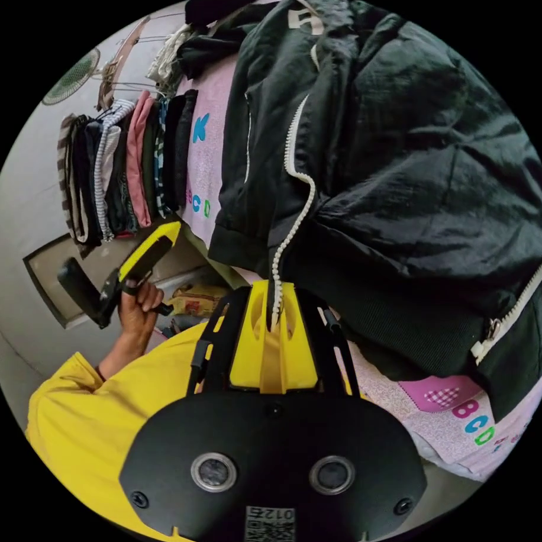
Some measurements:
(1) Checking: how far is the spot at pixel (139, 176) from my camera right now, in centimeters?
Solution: Approximately 31.7 centimeters.
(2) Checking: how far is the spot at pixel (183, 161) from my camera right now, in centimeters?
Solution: Approximately 38.5 centimeters.
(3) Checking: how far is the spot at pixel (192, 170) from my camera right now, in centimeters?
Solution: Approximately 38.1 centimeters.
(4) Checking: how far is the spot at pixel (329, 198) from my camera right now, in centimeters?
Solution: Approximately 13.2 centimeters.
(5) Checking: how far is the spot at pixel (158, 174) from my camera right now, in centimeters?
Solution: Approximately 35.8 centimeters.
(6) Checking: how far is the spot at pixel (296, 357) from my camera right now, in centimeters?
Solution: Approximately 6.6 centimeters.
